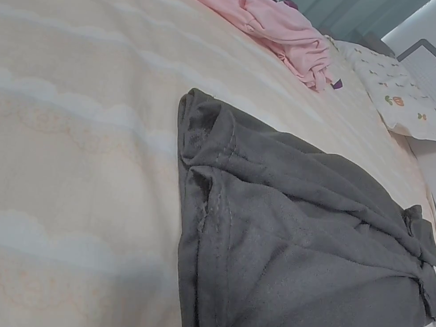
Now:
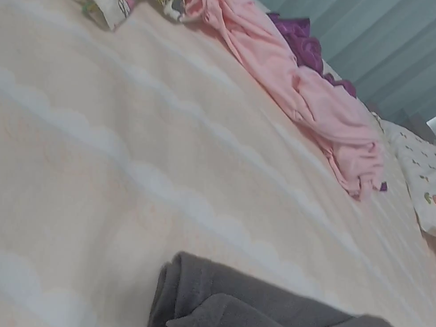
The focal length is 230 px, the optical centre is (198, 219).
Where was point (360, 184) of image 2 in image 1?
[313, 75]
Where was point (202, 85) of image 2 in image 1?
[169, 11]
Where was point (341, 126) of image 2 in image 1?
[287, 31]
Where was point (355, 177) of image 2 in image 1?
[308, 70]
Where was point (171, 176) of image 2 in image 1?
[167, 58]
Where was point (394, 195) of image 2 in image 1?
[352, 95]
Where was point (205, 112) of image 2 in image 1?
[177, 26]
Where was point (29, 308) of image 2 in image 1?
[98, 120]
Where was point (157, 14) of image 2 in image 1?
out of view
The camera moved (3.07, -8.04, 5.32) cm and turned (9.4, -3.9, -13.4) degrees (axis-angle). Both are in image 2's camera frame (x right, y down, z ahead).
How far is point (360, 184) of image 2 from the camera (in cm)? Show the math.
In image 1: (313, 75)
Lens distortion: too large to triangulate
Depth by eye ≈ 27.1 cm
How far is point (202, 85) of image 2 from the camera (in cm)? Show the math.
In image 1: (169, 11)
Lens distortion: too large to triangulate
Depth by eye ≈ 18.9 cm
